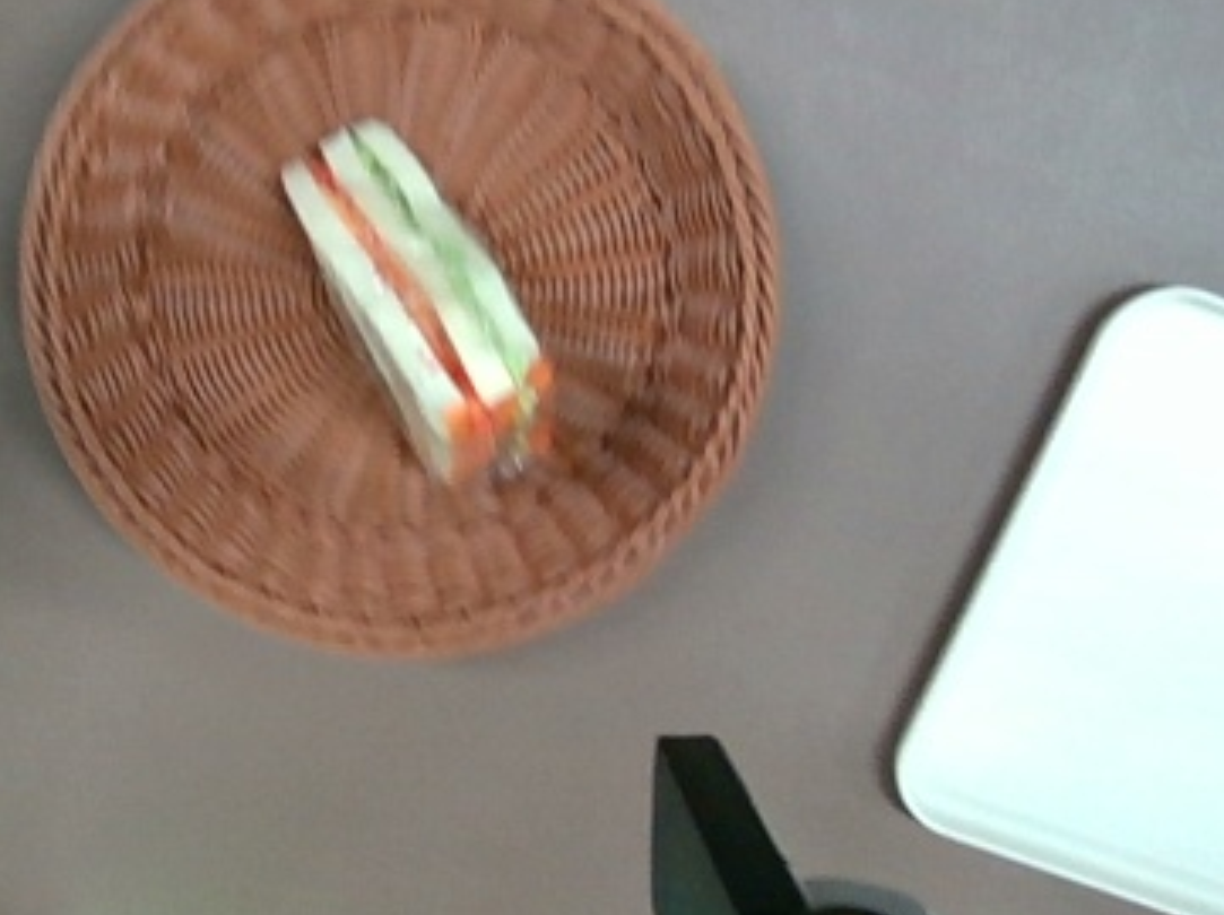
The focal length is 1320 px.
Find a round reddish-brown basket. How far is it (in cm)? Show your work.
Location: (167, 374)
Opposite edges: (22, 281), (778, 281)
Size in pixels = 778 - 22 = 756 px
Real size ≈ 29.2 cm
Distance = focal length × real size / size in pixels = 1320 × 29.2 / 756 = 51.0 cm
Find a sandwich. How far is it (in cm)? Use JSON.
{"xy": [422, 303], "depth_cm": 45.6}
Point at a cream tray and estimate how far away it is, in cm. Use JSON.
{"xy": [1218, 679], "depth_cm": 58.2}
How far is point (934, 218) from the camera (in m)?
0.55
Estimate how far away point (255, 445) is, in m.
0.56
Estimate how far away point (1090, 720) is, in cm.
58.8
